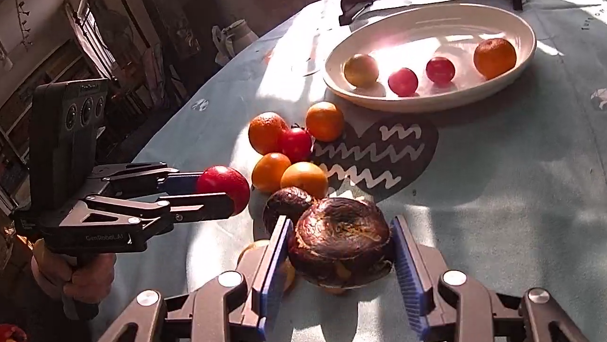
Would the horizontal pixel coordinate of the centre be smaller than that of the white oval plate at (x=406, y=39)?
yes
With pixel rows counted downward from the top edge, which has the larger row number, the tangerine at (x=325, y=120) or the dark brown wrinkled fruit at (x=341, y=243)?
the dark brown wrinkled fruit
